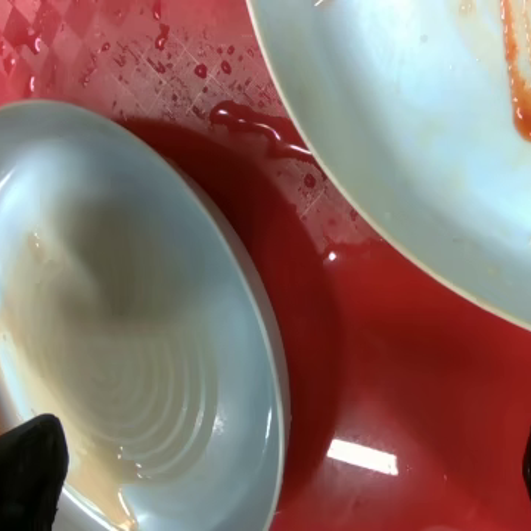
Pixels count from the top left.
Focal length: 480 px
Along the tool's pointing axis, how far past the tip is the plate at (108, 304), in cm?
8.7 centimeters.

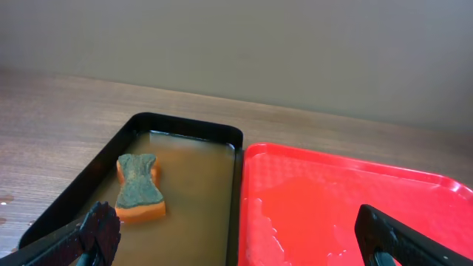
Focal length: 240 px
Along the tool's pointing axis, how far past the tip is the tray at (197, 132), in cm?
31.0 centimeters.

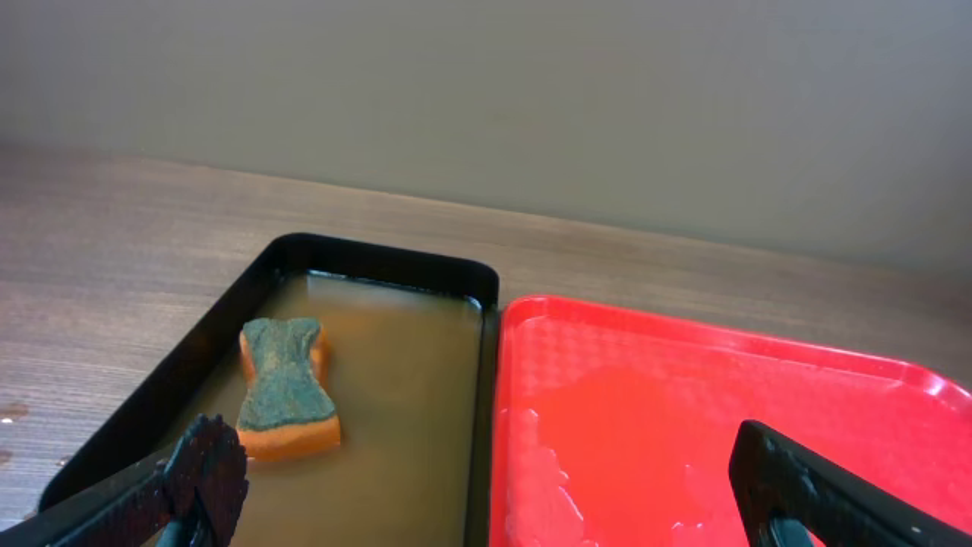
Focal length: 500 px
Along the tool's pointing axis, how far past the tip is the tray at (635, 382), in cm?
23.2 centimeters.

